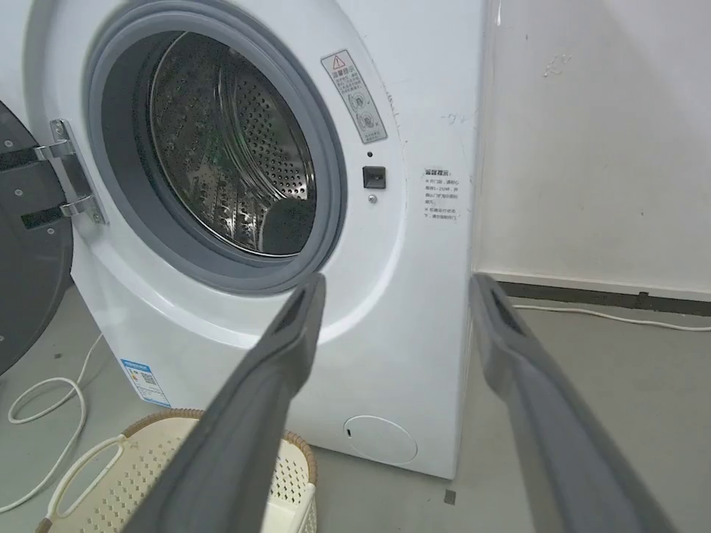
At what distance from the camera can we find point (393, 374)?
453 millimetres

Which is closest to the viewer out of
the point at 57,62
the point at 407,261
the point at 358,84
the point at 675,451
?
the point at 358,84

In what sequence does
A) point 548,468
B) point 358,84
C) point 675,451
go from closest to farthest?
point 548,468
point 358,84
point 675,451

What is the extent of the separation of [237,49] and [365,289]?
0.269m

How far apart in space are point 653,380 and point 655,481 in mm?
224

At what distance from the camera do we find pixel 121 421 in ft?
2.430

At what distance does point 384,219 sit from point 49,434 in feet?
2.692

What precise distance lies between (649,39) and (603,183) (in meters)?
0.271

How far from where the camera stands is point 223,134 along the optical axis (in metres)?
0.563

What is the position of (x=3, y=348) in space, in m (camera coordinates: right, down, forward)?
(-0.458, 0.107, 0.490)

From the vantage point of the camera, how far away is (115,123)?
0.467 m

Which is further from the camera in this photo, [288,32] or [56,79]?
[56,79]

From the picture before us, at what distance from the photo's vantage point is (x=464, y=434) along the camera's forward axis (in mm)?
626

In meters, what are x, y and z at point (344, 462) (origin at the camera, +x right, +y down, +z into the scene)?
(-0.018, 0.329, 0.609)

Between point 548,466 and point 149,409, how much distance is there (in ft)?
2.836

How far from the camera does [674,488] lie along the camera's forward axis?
19.35 inches

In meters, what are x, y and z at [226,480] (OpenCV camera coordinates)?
(-0.020, 0.033, 0.057)

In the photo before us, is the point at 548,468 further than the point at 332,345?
No

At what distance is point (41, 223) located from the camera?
478mm

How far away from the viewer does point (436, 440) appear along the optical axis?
493 mm

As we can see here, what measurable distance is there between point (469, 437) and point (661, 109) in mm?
712

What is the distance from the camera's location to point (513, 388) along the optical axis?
78mm

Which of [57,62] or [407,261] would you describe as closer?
[407,261]
